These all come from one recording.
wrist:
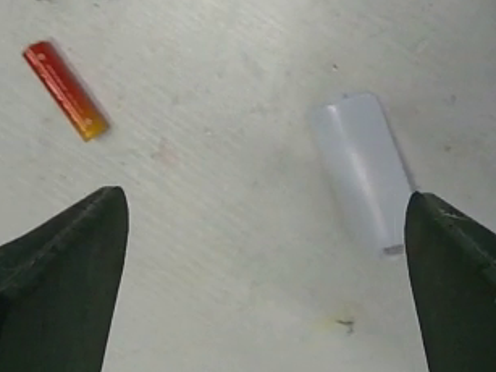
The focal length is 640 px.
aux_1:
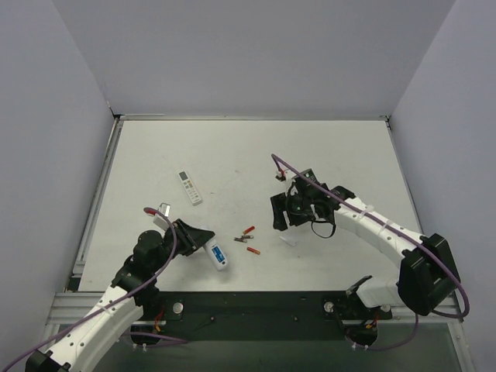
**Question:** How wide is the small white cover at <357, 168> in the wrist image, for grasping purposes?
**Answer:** 29 mm, roughly.

